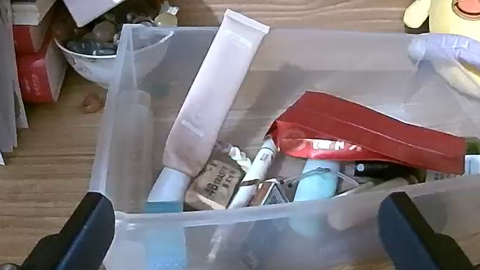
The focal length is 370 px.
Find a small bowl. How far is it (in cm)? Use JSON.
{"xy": [102, 62], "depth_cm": 26.9}
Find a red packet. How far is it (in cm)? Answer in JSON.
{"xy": [363, 133], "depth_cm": 23.1}
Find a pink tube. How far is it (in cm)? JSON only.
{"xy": [214, 93], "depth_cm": 23.7}
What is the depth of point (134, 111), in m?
0.246
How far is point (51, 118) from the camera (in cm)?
28.0
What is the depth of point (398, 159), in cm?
20.7
